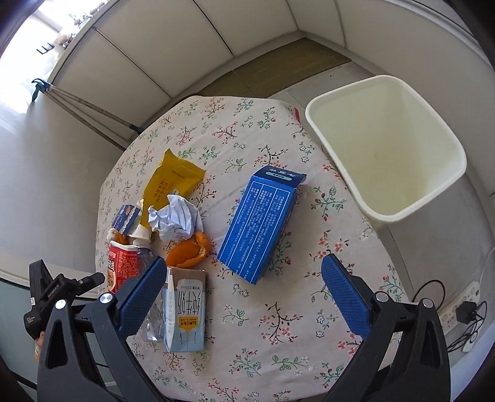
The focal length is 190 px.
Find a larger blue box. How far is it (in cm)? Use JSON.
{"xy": [261, 223], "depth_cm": 20.2}
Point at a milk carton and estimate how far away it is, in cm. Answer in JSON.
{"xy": [186, 312], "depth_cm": 20.9}
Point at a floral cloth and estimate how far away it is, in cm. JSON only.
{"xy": [278, 325], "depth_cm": 19.3}
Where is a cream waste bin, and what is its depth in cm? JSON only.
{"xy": [387, 139], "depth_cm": 34.2}
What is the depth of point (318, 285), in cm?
19.0
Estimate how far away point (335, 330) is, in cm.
16.0
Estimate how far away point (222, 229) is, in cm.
26.8
